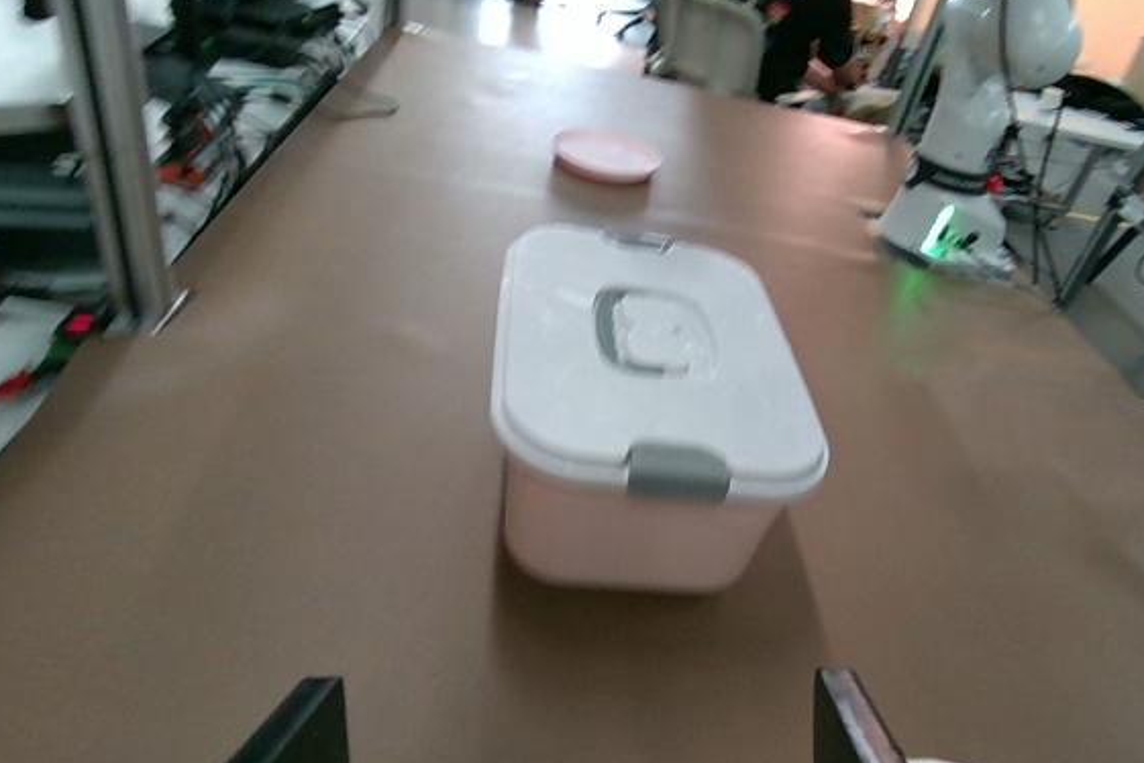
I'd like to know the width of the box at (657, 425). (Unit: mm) About 229 mm
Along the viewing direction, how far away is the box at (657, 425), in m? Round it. About 0.52 m
